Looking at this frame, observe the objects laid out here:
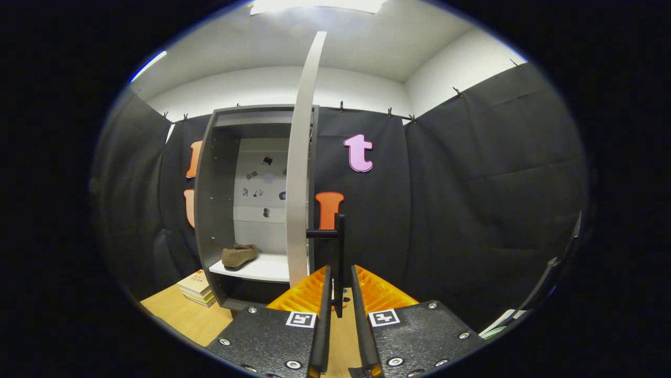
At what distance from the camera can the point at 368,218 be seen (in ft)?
3.098

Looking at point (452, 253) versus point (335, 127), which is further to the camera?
point (335, 127)

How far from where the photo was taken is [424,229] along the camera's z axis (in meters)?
0.944

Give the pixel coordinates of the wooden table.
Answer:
(178,315)

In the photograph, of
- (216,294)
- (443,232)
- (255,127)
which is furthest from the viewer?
(443,232)

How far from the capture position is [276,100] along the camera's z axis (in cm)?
108.6

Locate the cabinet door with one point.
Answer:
(300, 173)

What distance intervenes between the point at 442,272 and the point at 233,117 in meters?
1.273

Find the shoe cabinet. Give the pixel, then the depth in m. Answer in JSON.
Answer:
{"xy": [210, 210], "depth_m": 0.447}

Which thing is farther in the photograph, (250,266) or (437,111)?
(437,111)

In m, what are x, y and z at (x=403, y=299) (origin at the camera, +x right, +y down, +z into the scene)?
(0.038, 0.070, 0.079)

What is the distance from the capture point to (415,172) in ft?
3.348

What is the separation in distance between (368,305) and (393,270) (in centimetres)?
102.7

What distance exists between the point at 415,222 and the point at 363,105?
1.146m

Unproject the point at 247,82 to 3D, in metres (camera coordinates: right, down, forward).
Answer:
(-0.831, -1.170, 1.033)

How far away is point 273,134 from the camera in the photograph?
0.674 m

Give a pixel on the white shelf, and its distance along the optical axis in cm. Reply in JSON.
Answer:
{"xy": [257, 269], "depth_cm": 47.7}

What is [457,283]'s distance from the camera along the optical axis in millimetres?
612

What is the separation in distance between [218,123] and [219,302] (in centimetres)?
70.9

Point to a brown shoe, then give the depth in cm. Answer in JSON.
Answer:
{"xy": [238, 256], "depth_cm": 43.1}

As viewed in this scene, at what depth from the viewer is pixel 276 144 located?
2.416 ft

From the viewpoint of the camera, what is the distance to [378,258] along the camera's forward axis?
929mm
